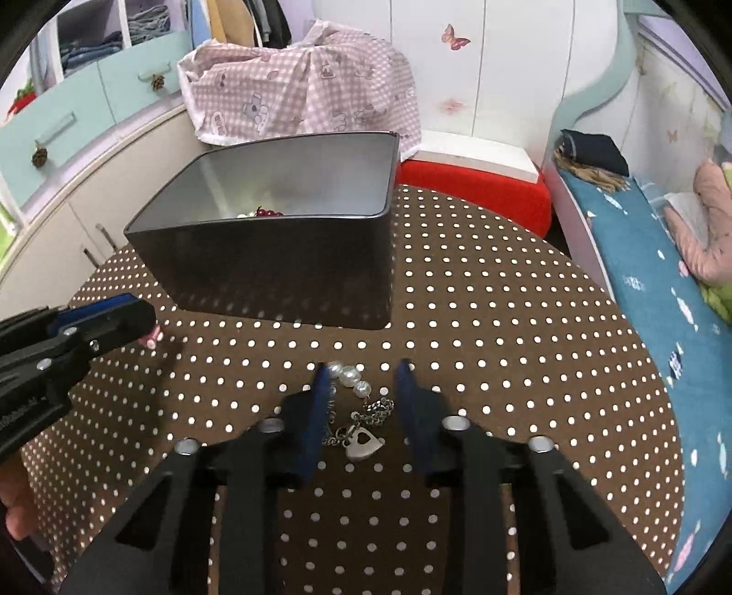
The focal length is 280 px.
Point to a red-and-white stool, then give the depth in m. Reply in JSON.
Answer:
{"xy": [476, 184], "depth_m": 0.972}

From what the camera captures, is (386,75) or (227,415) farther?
(386,75)

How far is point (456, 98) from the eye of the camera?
3.228ft

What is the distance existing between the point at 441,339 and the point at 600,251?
813mm

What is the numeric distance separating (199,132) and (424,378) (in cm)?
87.9

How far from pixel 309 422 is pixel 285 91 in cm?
69.1

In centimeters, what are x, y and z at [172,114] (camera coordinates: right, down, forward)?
(-55.8, -56.4, 55.3)

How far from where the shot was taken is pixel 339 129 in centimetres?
60.8

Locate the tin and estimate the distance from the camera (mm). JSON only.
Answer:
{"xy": [293, 269], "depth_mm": 116}

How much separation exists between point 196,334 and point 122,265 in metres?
0.153

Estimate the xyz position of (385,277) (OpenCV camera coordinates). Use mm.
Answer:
(10, -11, 116)

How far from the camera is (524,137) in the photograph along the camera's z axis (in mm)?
1012

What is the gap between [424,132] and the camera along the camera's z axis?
3.690 ft

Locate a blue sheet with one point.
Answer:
(648, 256)

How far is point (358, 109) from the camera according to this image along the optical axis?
0.648m

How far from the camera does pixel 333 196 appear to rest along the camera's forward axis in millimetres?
187

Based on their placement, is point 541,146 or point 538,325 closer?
point 538,325

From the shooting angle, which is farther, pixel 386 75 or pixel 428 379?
pixel 386 75

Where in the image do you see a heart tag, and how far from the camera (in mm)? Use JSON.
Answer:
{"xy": [356, 448], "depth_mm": 108}

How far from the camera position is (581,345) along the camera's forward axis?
126 millimetres

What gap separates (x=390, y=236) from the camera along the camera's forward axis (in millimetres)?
102
